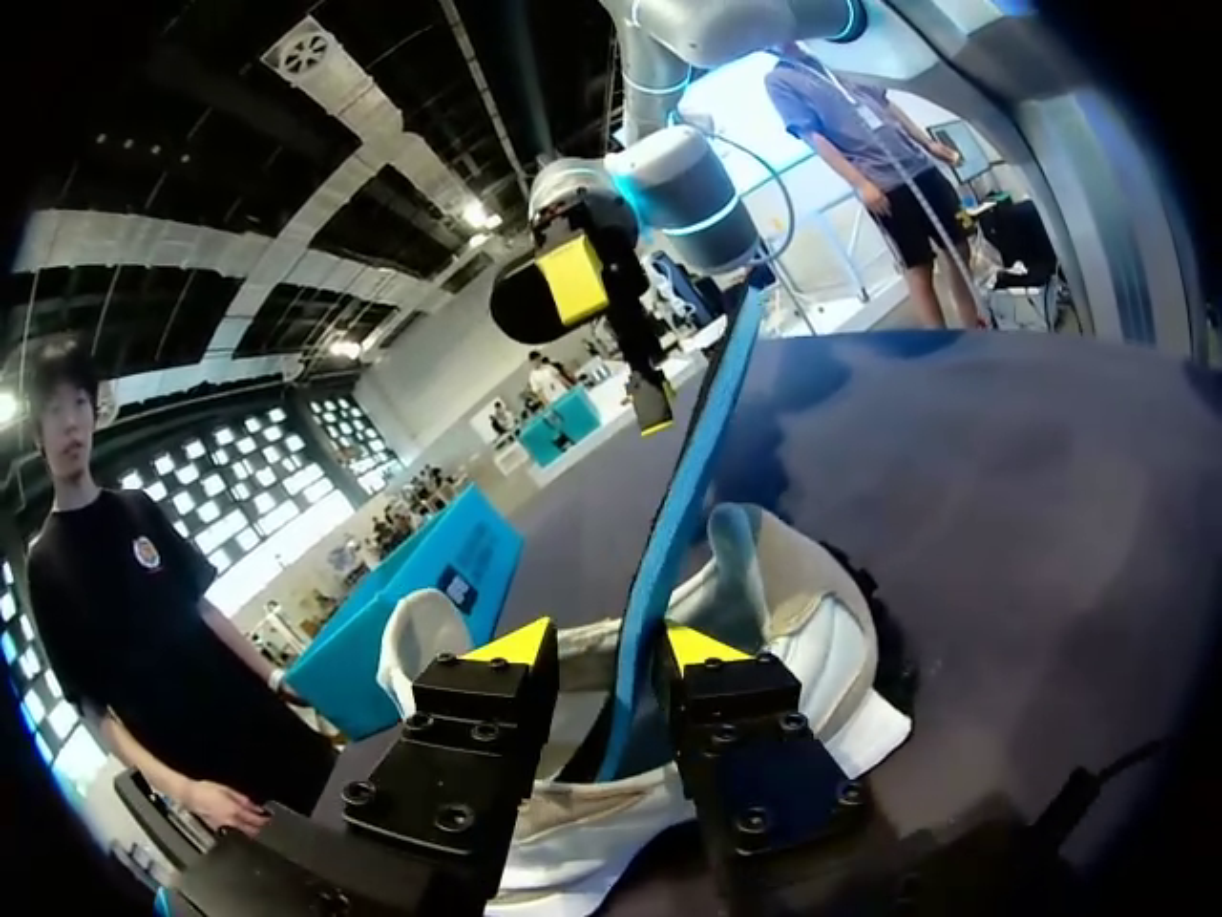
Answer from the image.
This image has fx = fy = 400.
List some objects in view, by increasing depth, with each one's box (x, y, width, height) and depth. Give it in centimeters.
teal box: [286, 485, 237, 254]; 53.5 cm
teal box: [519, 388, 81, 80]; 151.9 cm

